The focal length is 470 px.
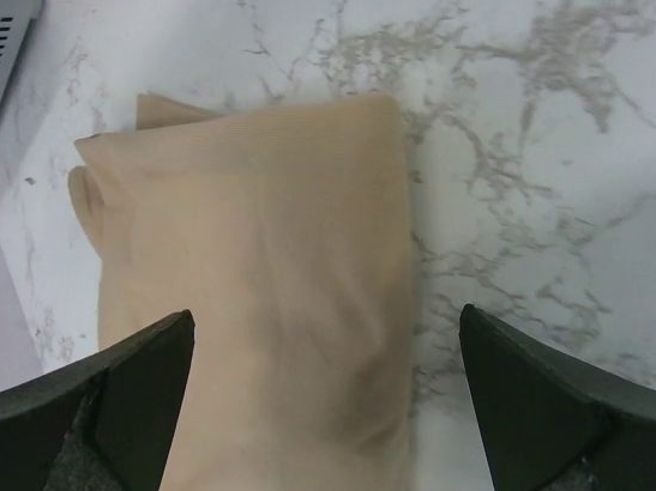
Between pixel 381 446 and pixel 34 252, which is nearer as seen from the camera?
pixel 381 446

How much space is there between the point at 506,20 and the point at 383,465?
0.497 feet

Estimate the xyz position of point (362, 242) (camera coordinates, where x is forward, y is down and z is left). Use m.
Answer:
(0.156, -0.001, -0.012)

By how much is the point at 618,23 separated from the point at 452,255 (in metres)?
0.074

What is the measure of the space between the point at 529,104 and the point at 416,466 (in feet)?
0.444

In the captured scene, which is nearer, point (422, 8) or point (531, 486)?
point (531, 486)

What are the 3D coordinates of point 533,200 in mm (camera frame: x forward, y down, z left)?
(131, -13, -57)

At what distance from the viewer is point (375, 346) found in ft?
0.527

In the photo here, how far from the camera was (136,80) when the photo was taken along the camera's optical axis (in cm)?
26.2

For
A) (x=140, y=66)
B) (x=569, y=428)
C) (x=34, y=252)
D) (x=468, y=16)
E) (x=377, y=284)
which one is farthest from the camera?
(x=34, y=252)

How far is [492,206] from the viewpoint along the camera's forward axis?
139 millimetres

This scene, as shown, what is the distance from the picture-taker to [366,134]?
0.149 metres

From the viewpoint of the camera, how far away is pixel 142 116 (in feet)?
0.829

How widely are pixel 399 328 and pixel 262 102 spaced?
109 millimetres

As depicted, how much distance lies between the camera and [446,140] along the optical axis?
145 millimetres

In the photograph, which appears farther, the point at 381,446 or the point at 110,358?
the point at 381,446

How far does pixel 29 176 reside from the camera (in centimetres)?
41.7

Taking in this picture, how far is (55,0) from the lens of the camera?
31.1cm

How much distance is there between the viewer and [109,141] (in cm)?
23.1

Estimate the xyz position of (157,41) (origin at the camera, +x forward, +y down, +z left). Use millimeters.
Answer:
(241, -103, 86)

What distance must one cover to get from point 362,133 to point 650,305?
0.304ft

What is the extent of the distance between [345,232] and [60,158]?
0.299 metres

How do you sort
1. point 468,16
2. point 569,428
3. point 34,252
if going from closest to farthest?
point 569,428 < point 468,16 < point 34,252
